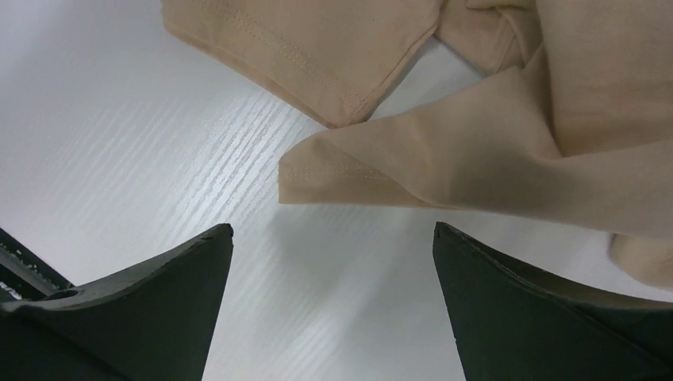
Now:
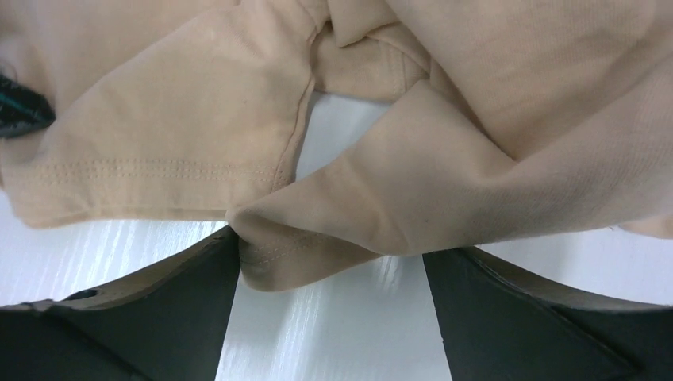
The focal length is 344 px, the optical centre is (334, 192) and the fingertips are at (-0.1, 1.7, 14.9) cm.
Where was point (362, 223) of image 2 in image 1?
[410, 169]
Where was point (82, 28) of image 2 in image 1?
out of view
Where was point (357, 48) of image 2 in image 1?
[480, 13]
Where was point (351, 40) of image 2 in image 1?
[480, 6]
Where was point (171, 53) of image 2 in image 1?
out of view
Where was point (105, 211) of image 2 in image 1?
[221, 53]
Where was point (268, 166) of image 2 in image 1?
[359, 94]
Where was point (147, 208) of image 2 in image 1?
[252, 68]
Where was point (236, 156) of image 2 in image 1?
[339, 67]
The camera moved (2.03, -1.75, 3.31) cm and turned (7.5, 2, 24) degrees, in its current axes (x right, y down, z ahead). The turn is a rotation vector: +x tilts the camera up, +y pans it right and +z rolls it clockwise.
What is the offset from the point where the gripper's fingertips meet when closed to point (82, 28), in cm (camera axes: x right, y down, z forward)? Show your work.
Match in image 1: out of view, so can't triangulate
Estimated depth: about 14.9 cm
Right of the camera: about -11.1 cm
Down from the camera: about -7.2 cm
From the fingertips = (right, down, depth) - fingertips = (-11.1, -7.2, 14.9) - (-0.1, 1.7, 14.9) = (-11.0, -8.9, 0.0) cm
Between the fingers? no
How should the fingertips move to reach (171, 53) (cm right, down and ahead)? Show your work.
Match in image 1: out of view, so can't triangulate
Estimated depth: about 13.4 cm
Right of the camera = (x - centre x) * depth / focal length = (171 - 334) * 13.4 / 344 = -6.3 cm
Down from the camera = (y - centre y) * depth / focal length = (53 - 192) * 13.4 / 344 = -5.4 cm
From the fingertips = (right, down, depth) - fingertips = (-6.3, -5.4, 13.4) - (-0.1, 1.7, 14.9) = (-6.2, -7.1, -1.5) cm
Between the fingers? no
